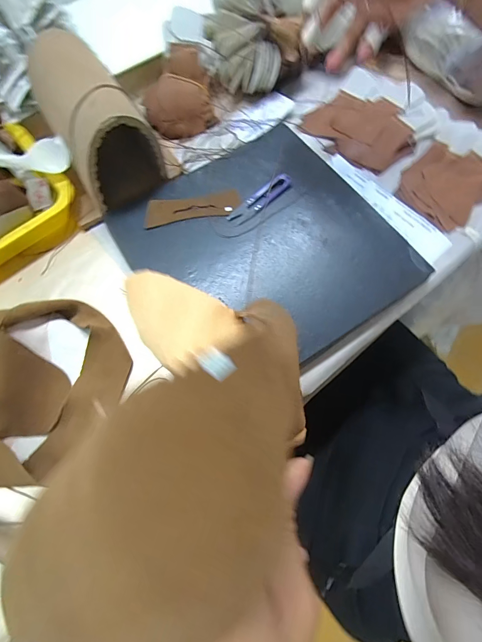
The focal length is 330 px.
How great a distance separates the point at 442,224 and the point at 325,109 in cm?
25.4

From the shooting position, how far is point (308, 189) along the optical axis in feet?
1.45

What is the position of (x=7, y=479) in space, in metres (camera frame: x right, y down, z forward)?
(-0.233, 0.159, 0.326)

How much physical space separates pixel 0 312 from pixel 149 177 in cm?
26.1

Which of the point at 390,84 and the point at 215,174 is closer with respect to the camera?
the point at 215,174

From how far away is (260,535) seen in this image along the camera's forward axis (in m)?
0.13

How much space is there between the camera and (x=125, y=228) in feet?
1.43

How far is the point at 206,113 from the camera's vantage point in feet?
1.63

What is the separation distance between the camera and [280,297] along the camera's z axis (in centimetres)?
39.2

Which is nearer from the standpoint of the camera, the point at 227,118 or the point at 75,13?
the point at 227,118

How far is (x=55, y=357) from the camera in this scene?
0.39 metres

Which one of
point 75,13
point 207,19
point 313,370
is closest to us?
point 313,370

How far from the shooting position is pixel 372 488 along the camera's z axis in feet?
1.23

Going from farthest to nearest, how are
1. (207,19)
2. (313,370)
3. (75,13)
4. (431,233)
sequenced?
(75,13) > (207,19) > (431,233) > (313,370)

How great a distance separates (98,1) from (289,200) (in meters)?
0.74

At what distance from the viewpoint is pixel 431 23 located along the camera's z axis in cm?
47.7

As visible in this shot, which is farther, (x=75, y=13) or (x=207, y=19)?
(x=75, y=13)

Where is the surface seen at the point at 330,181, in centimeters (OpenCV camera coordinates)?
(12.3, -19.2, 44.9)

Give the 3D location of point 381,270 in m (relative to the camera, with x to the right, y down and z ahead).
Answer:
(0.173, -0.062, 0.401)

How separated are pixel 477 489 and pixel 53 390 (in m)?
0.40

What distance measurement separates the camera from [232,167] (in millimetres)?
457

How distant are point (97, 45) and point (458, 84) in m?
0.90

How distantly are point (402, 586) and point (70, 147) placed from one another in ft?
1.97
